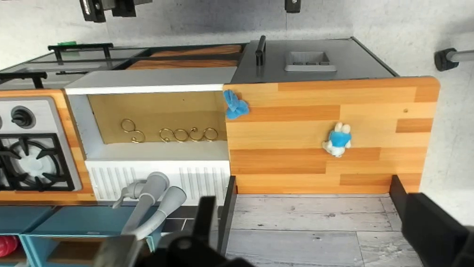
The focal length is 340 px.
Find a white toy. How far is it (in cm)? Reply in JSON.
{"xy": [340, 137], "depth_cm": 67.1}
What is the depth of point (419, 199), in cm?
14.8
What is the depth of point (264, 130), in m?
0.692
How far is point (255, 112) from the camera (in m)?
0.676
